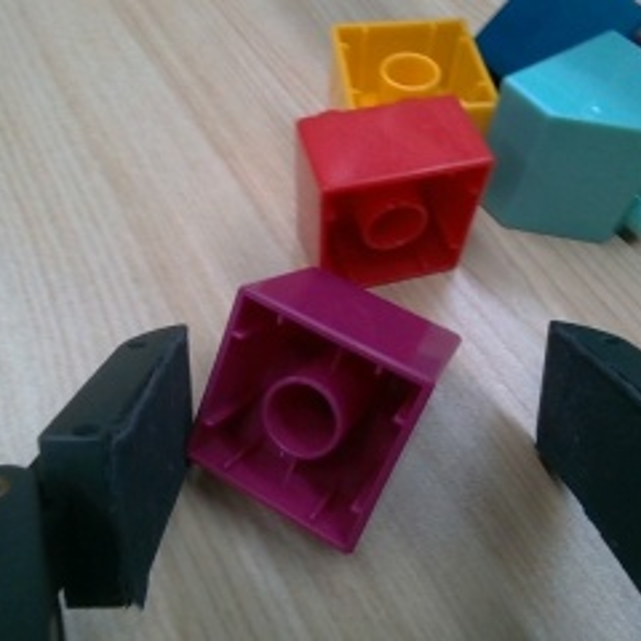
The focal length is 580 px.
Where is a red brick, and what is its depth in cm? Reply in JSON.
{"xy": [391, 188], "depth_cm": 10.6}
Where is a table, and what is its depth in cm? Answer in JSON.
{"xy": [25, 174], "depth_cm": 13.9}
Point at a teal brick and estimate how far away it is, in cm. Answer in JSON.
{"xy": [588, 137], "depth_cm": 10.9}
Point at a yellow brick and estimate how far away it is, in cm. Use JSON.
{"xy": [415, 65], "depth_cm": 13.0}
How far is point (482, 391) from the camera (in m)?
0.112
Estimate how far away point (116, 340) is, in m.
0.116
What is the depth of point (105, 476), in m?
0.060
